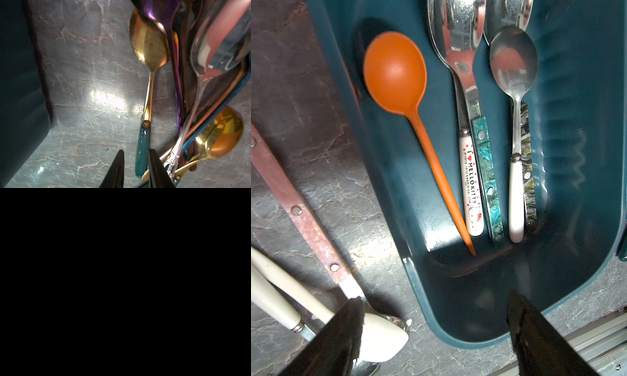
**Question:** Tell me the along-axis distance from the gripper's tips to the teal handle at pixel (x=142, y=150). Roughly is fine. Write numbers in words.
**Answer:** twenty-two millimetres

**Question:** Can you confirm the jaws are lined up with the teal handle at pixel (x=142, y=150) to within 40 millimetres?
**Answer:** yes

